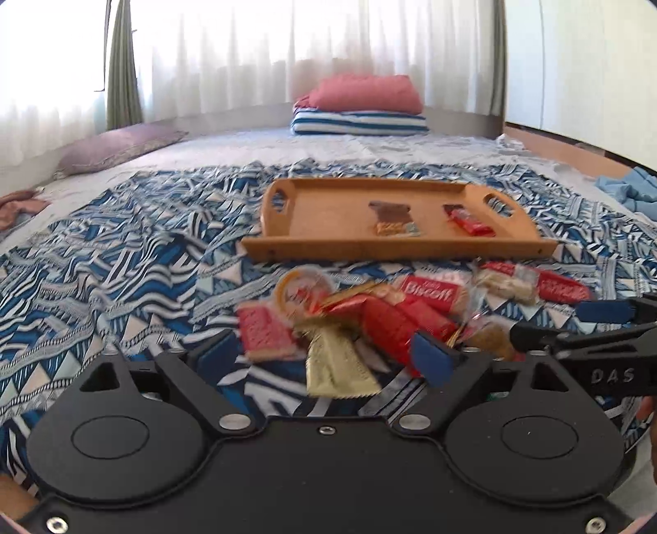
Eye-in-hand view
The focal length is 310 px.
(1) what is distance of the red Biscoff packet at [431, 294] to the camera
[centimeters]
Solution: I'd estimate 23.3cm.
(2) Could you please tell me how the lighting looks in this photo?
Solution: The scene is brightly lit by daylight coming through the curtained windows, which look washed out.
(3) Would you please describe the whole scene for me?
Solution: A bed with a blue and white patterned cover holds a wooden tray with two small packets on it, and a pile of mostly red and gold snack packets lies in front of the tray. Behind them are folded bedding, a mauve pillow and windows with sheer white curtains. Black gripper parts with blue pads reach in from the bottom and right of the view.
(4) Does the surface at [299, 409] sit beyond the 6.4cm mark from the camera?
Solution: Yep.
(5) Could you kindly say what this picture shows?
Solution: It shows black grippers in front of a bed where wrapped snacks are scattered near a wooden tray.
